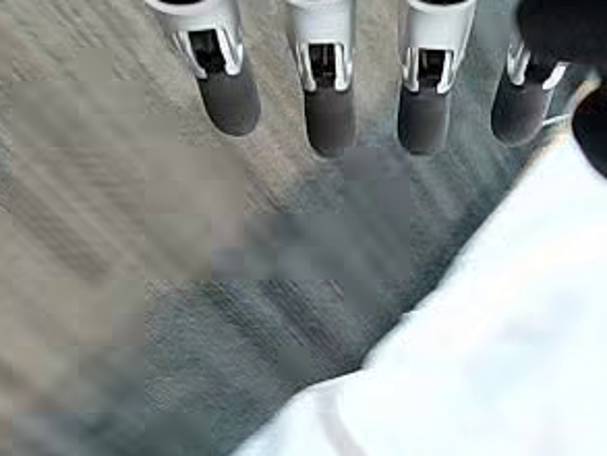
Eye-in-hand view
Between the point at (7, 299) and the point at (9, 353), what's the distance in m? Leave out the unit.
0.047
Let me know how far beyond the point at (483, 287) the point at (7, 299) sits along the viewing direction. (in m) Leave out the unit.
0.181
Estimate the distance that separates the point at (212, 334) and the point at (42, 152). (in m) Leave out the unit.
0.222
how far away is the point at (438, 384) from the camera in this shot
(in m) Leave out the unit.
0.363
How far is the point at (9, 353) from me, looking through this camera in m? Leave out the unit.
0.598
